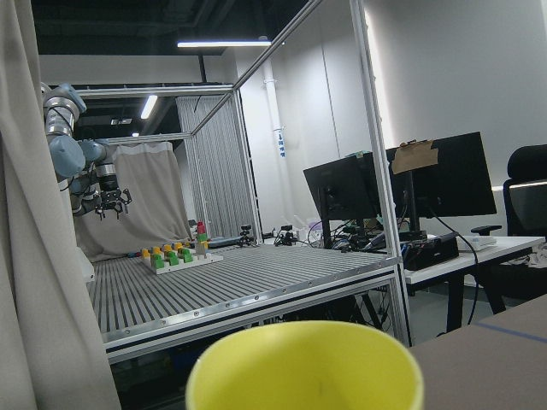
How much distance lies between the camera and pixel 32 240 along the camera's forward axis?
81.6cm

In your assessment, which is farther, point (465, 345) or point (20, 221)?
point (20, 221)

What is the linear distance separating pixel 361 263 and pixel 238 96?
1462 millimetres

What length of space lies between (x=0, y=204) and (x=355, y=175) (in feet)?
4.81

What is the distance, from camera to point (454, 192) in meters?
1.57

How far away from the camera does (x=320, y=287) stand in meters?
1.10

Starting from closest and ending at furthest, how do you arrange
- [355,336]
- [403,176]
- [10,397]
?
[355,336] < [10,397] < [403,176]

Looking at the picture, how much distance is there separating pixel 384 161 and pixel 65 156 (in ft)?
3.10

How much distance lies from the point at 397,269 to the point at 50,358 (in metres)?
0.93

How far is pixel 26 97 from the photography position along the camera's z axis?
2.685ft

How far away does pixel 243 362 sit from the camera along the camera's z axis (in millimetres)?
145

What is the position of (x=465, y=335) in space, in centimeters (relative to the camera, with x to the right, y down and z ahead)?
(23.3, 15.6, 48.4)

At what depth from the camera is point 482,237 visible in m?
1.51

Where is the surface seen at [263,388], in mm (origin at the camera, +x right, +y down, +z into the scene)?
(-4, 67, 148)

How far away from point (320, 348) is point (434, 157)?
157.8cm

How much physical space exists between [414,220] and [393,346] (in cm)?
156.4

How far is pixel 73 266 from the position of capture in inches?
32.58

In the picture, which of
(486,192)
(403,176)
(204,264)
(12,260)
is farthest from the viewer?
(204,264)

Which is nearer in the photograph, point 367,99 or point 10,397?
point 10,397

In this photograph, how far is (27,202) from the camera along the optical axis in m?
0.79

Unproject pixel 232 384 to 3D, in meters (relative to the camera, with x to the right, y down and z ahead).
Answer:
(-0.015, 0.063, 0.140)

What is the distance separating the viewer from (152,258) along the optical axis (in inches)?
70.78

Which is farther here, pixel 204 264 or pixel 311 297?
pixel 204 264
